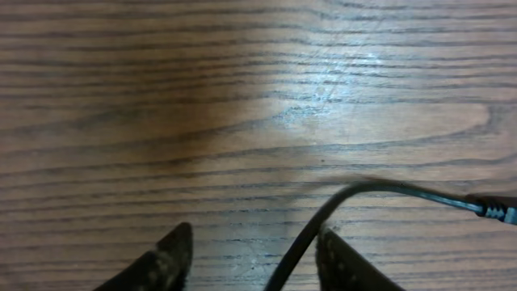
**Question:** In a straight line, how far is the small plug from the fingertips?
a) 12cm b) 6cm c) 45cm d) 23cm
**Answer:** a) 12cm

